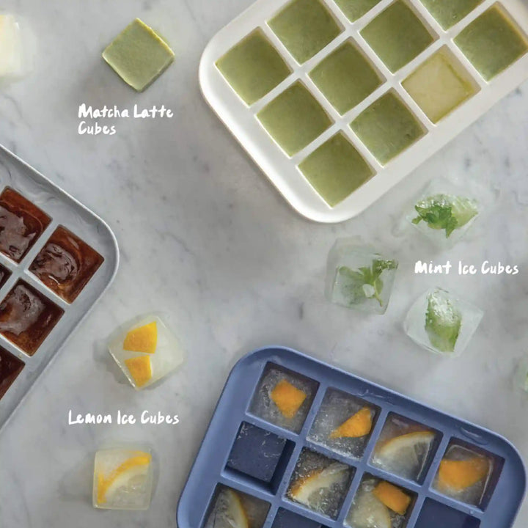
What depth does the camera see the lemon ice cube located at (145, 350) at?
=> It's about 56.1 centimetres away.
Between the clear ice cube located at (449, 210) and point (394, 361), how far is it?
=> I get 8.7 centimetres.
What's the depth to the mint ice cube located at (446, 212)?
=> Approximately 54.6 centimetres.
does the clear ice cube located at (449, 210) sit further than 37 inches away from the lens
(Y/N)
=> N
